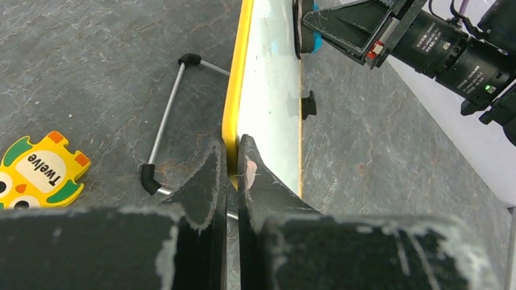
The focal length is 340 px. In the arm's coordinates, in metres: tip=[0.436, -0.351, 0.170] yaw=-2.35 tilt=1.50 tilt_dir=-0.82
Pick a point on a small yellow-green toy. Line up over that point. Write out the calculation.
Small yellow-green toy: at (35, 176)
Going straight down, the gripper lands at: (139, 228)
Gap right in the image ≈ -0.079 m
Gap up in the image ≈ 0.019 m
Image right, in the arm's axes = (cos(yaw), sin(yaw)) = (cos(-2.35), sin(-2.35)) = (-0.703, -0.711)
Image up, in the arm's axes = (-sin(yaw), cos(yaw)) = (0.711, -0.703)
Move = gap right · image right + gap up · image up = -0.079 · (-0.703, -0.711) + 0.019 · (0.711, -0.703) = (0.069, 0.043) m
Target = tip + move = (0.436, -0.351) + (0.069, 0.043) = (0.505, -0.308) m
Distance to move = √(0.069² + 0.043²) = 0.081 m
Lined up already (within 0.02 m)? 0.081 ≥ 0.02, so no
